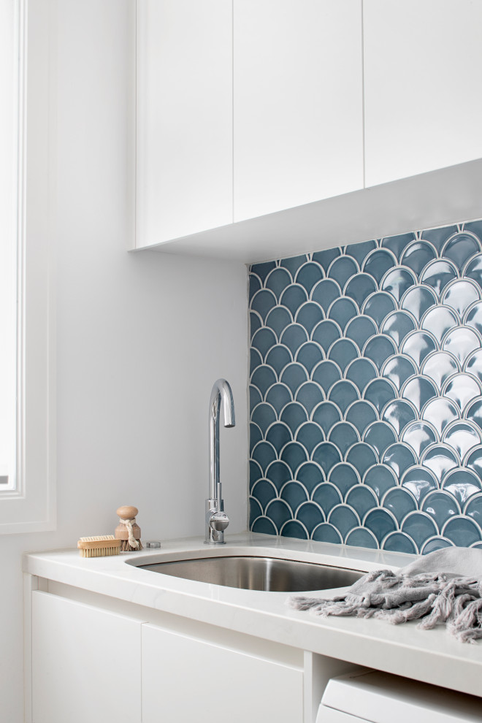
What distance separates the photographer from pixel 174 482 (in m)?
2.01

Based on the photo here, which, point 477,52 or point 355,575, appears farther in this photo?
point 355,575

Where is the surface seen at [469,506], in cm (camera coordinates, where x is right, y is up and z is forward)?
(47, -30, 157)

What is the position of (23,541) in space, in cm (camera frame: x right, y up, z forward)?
(-50, -41, 176)

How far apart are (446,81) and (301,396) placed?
965mm

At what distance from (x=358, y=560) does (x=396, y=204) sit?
2.40 feet

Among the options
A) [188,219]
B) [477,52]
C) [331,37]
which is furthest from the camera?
[188,219]

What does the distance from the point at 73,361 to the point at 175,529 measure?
0.52 m

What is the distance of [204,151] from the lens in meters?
1.73

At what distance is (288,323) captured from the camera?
6.72 ft

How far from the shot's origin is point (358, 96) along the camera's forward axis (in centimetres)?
136

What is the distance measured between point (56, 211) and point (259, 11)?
2.17ft

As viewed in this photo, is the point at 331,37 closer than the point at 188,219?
Yes

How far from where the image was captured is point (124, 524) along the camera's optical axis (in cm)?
181

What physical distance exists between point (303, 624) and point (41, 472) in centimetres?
89

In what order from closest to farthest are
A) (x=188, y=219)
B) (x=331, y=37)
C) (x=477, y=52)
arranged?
(x=477, y=52)
(x=331, y=37)
(x=188, y=219)

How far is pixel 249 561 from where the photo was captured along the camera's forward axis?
1848 mm

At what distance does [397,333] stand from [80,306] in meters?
0.76

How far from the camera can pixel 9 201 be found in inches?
71.7

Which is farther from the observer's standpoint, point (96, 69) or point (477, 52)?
point (96, 69)

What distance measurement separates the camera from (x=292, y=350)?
2.03 meters

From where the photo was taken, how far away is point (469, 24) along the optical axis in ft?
3.83

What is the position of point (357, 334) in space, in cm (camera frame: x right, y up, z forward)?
(28, 6, 183)
